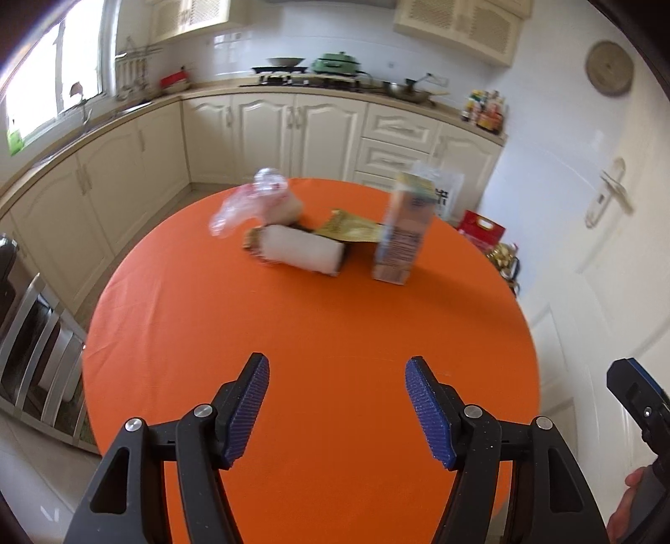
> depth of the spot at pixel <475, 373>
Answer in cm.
28.8
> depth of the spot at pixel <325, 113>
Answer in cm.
137.6
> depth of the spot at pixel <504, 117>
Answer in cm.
120.5
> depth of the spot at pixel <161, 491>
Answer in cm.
5.3
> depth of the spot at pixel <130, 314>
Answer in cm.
28.4
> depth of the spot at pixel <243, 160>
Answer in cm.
168.4
